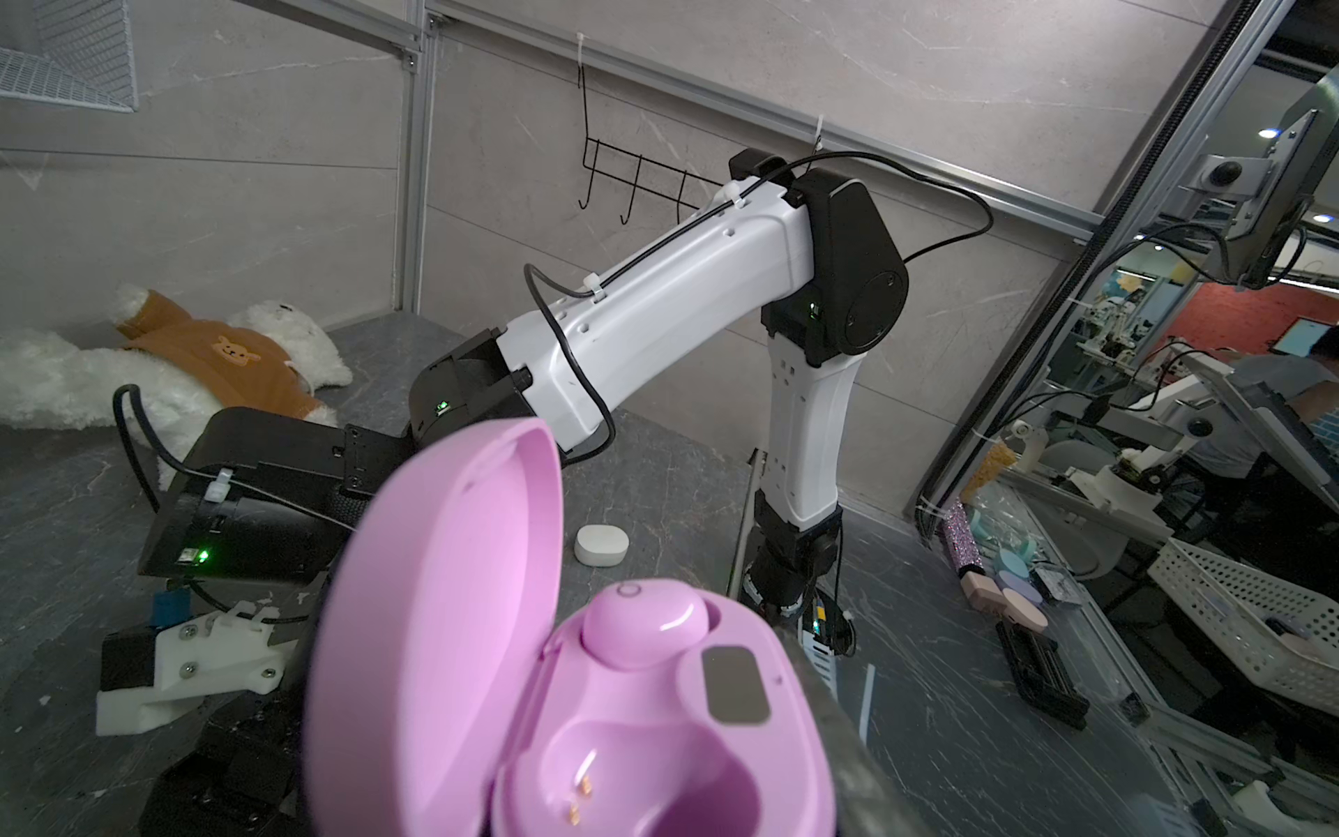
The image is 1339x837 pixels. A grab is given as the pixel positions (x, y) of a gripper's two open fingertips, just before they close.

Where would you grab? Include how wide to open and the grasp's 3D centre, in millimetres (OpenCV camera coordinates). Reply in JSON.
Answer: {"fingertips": [[561, 549], [635, 553]], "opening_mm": 86, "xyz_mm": [-79, 165, 535]}

